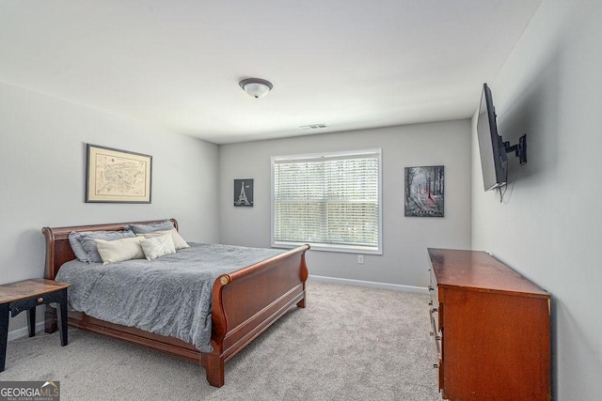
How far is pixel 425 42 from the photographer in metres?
2.01

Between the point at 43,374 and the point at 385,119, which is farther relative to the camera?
the point at 385,119

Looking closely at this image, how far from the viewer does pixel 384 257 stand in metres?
4.20

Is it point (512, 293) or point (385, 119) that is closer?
point (512, 293)

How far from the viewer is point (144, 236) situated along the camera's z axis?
3451mm

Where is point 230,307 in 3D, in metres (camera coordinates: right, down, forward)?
(-0.56, 0.85, 2.24)

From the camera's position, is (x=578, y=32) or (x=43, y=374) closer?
(x=578, y=32)

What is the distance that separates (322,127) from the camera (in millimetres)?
4227

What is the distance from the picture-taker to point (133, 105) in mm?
3285

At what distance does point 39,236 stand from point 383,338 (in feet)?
11.9

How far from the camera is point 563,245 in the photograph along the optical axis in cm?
137

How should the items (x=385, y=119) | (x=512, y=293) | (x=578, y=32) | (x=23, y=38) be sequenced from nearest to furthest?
(x=578, y=32) → (x=512, y=293) → (x=23, y=38) → (x=385, y=119)

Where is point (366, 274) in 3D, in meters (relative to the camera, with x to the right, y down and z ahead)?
(1.00, 1.13, 4.32)

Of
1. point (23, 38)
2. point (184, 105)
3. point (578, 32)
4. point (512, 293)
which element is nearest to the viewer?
point (578, 32)

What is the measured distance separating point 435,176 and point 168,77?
342 centimetres

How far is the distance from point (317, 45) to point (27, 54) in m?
2.21

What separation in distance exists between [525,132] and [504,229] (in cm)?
84

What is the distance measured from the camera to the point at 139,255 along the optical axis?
3.17 meters

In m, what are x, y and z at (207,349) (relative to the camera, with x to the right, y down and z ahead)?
(-0.68, 1.08, 2.04)

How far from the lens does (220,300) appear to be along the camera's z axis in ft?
6.80

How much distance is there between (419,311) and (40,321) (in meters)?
4.10

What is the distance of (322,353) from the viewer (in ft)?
8.06

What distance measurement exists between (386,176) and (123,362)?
3715 mm
